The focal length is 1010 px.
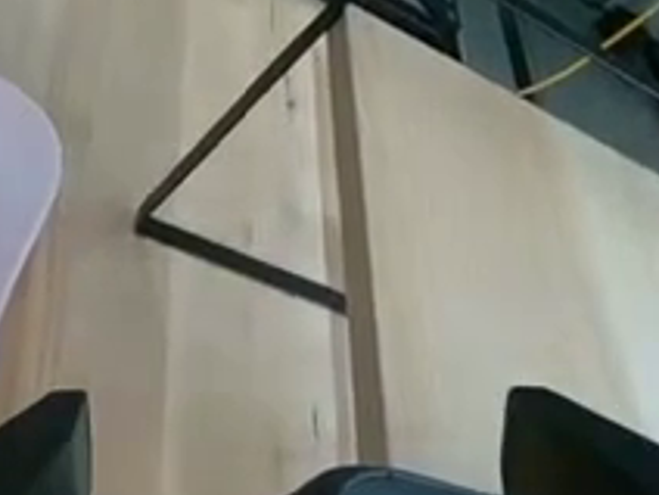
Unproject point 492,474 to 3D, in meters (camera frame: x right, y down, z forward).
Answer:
(0.042, 0.060, 0.271)

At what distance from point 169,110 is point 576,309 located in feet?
0.810

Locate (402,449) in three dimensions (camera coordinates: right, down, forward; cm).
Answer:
(1.8, 5.0, 25.4)

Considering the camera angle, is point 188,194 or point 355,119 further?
point 188,194

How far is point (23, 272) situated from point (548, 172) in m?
0.207

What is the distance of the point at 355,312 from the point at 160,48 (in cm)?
29.3

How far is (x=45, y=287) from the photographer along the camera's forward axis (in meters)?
0.398

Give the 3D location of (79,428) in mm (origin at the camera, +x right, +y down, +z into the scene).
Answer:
(-24, 17, 94)

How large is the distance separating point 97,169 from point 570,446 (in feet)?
1.269

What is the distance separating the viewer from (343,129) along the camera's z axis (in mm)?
331

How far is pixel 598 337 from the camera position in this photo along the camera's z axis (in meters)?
0.341

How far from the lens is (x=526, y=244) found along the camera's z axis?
1.136 ft

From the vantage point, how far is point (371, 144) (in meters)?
0.324

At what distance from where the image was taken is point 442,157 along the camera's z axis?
0.347 meters

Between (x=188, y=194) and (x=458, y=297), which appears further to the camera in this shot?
(x=188, y=194)

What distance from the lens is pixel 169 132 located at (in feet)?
1.632

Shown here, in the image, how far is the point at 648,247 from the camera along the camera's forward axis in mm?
400

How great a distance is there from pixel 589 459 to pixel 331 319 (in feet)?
1.342

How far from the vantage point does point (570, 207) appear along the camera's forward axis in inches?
15.00

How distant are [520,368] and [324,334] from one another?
19.2 centimetres
